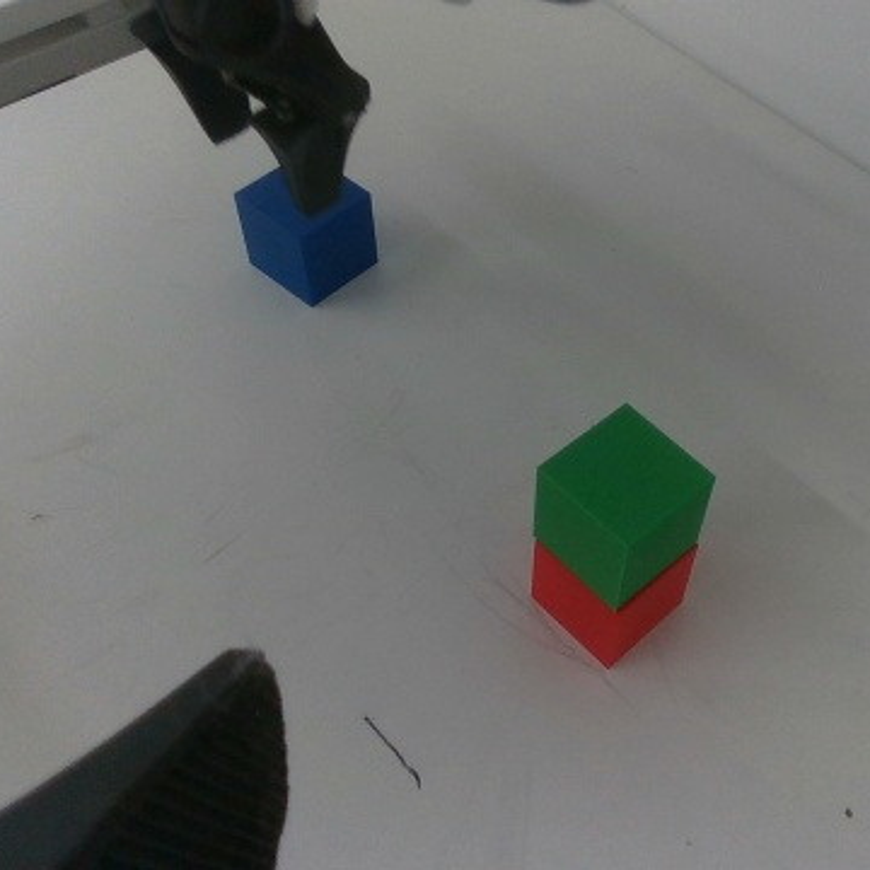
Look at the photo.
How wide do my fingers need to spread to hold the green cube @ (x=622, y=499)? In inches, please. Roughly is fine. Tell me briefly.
From the image, the width of the green cube @ (x=622, y=499) is estimated at 3 inches.

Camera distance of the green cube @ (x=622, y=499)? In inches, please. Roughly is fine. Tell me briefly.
Seen from the camera, the green cube @ (x=622, y=499) lies at a depth of 16 inches.

